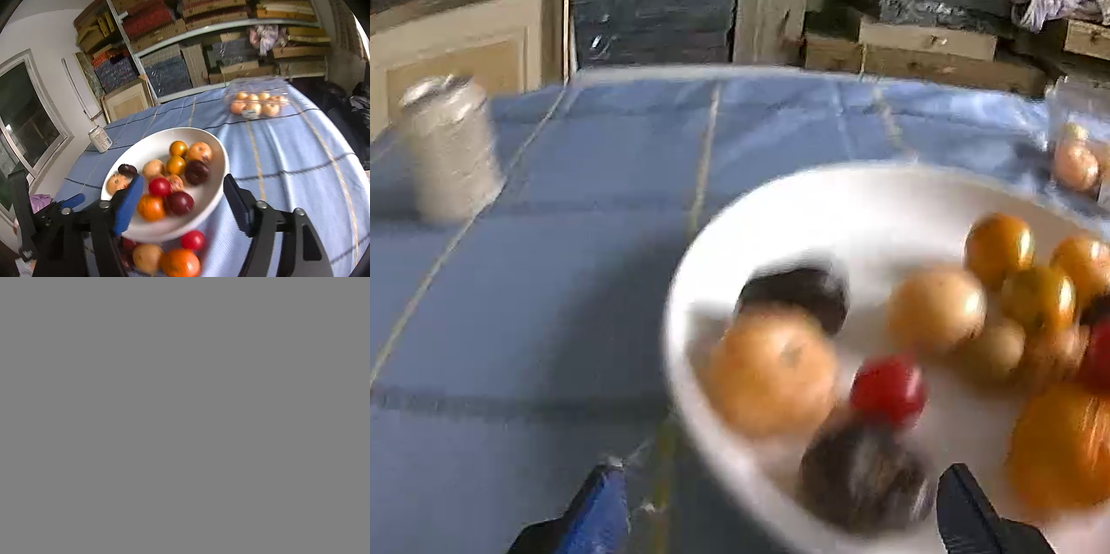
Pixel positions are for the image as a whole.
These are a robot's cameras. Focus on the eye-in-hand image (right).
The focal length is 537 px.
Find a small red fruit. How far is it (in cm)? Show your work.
Location: (890, 390)
Edge pixels: (854, 379), (924, 403)
Apparent size = sqrt((924 - 854)**2 + (403 - 379)**2) = 74 px
True size ~ 2.8 cm
Distance = focal length * true size / apparent size = 537 * 2.8 / 74 = 20.3 cm
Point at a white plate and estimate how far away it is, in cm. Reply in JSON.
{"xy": [868, 212], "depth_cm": 29.5}
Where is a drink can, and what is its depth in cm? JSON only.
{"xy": [450, 160], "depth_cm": 27.8}
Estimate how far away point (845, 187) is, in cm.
29.2
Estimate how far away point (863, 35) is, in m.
1.110
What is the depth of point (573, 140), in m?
0.394
